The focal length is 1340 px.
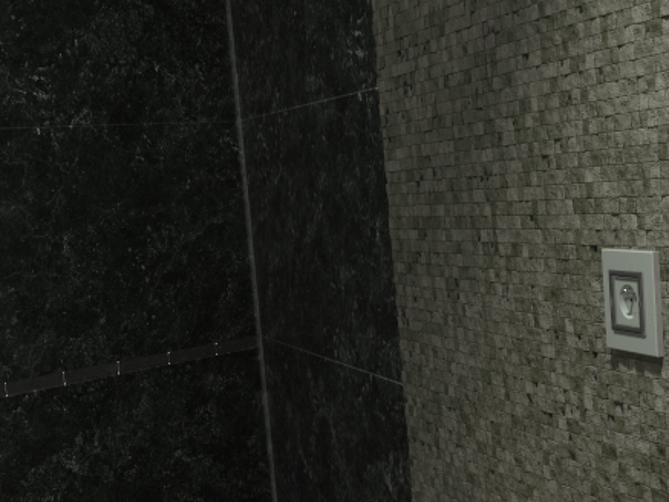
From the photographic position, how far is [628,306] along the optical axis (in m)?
1.67

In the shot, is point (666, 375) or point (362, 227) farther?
point (362, 227)

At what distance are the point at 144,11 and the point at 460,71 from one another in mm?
1340

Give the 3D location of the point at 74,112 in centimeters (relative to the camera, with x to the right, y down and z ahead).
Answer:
(-58, -31, 311)

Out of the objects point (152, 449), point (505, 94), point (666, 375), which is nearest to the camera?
point (666, 375)

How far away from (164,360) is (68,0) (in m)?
0.86

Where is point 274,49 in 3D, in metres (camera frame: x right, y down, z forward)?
(-0.13, -0.45, 3.09)

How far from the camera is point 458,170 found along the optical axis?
7.07 ft

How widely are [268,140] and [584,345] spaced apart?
1.55 meters

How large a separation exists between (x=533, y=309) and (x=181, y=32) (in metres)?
1.66

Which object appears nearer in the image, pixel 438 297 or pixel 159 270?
pixel 438 297

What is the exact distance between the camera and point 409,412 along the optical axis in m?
2.47

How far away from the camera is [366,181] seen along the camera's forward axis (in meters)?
2.58

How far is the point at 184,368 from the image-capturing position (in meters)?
3.31

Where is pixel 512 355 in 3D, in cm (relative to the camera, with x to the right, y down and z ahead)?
(27, 16, 201)

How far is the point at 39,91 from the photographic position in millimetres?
3048

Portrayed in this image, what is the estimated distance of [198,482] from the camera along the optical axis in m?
3.33

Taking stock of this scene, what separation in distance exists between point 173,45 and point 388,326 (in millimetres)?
1107

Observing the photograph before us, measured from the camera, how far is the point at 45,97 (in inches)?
120

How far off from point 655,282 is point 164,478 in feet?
6.30

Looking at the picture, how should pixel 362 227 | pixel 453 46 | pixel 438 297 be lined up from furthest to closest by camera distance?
pixel 362 227
pixel 438 297
pixel 453 46

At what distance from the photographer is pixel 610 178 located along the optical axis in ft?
5.54

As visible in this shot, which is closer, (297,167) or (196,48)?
(297,167)
